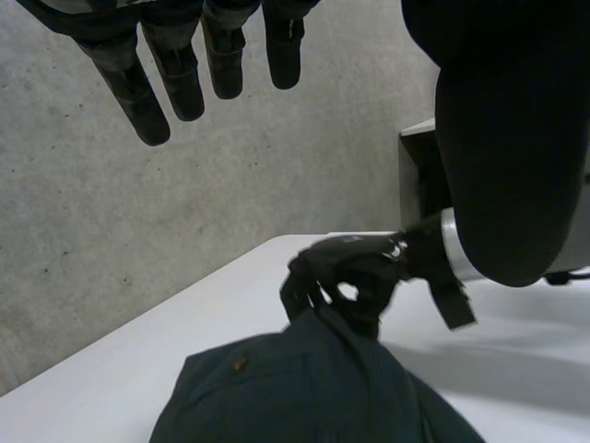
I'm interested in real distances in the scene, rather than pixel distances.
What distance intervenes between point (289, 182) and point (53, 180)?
0.624m

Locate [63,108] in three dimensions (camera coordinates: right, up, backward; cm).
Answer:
(-40.2, 20.1, -62.0)

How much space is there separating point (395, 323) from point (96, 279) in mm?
529

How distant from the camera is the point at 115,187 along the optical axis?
687mm

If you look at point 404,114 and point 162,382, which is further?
point 404,114

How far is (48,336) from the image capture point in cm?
59.7

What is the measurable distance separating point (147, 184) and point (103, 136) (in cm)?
12.0

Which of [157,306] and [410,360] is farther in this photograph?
[157,306]

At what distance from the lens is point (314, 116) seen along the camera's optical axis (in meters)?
1.199

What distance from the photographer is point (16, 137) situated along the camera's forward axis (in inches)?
22.34

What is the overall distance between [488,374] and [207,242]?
0.647 meters

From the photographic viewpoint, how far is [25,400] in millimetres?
518

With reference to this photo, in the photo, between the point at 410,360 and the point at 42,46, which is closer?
the point at 410,360

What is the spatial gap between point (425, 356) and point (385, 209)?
125.9 cm

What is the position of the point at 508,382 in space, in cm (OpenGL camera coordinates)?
(20.1, -14.9, -33.9)

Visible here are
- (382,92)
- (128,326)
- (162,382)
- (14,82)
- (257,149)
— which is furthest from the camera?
(382,92)

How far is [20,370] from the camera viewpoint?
0.567 meters

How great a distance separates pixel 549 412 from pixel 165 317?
59.0cm

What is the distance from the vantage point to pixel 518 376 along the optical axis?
34.3 cm

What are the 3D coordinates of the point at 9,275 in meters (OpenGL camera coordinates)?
(-0.445, -0.079, -0.558)

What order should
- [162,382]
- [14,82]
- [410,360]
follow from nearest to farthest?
[410,360] < [162,382] < [14,82]

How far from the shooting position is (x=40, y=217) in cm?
59.1

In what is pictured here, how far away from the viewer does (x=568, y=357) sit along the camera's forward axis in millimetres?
351
